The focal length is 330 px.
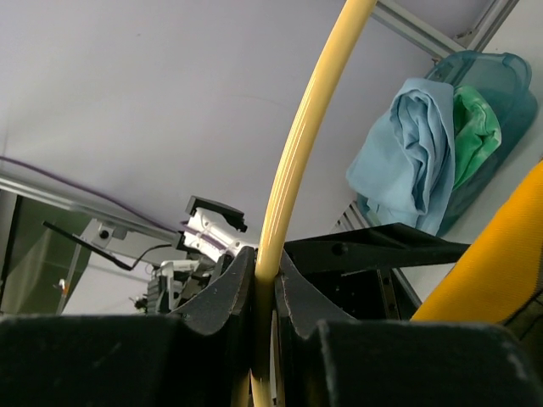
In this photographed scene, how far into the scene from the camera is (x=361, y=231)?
0.24 m

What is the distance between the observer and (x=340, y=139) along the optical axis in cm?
82.5

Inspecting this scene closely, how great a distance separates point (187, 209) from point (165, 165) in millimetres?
304

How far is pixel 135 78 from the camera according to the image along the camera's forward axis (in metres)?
0.71

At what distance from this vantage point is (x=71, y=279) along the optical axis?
124.30 inches

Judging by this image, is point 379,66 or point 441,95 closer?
point 441,95

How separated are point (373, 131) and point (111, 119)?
0.57 meters

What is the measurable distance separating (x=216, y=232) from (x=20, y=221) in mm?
4104

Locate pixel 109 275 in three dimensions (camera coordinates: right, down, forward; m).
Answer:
(-1.595, 0.685, 3.245)

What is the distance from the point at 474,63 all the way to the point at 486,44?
0.449 feet

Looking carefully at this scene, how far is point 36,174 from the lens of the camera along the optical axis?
31.13 inches

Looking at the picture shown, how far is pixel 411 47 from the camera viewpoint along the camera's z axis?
2.374 feet

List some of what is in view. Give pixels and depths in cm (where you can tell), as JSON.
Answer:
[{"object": "trousers", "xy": [501, 254], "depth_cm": 11.4}, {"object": "hanger", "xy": [297, 144]}]

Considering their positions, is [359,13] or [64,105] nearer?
[359,13]

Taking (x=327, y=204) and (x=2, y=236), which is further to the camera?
(x=2, y=236)

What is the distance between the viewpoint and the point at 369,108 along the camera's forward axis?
2.597ft

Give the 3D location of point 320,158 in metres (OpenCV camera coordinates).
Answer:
(0.124, -0.123, 0.846)

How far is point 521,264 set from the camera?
11.0 cm
